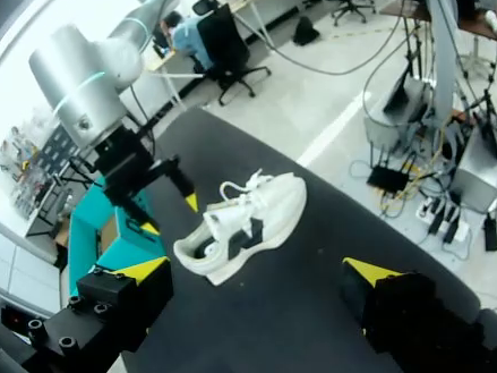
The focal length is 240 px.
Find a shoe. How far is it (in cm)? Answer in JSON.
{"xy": [250, 223], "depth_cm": 42.9}
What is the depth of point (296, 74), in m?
2.273
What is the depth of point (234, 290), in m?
0.434
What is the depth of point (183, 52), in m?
2.151
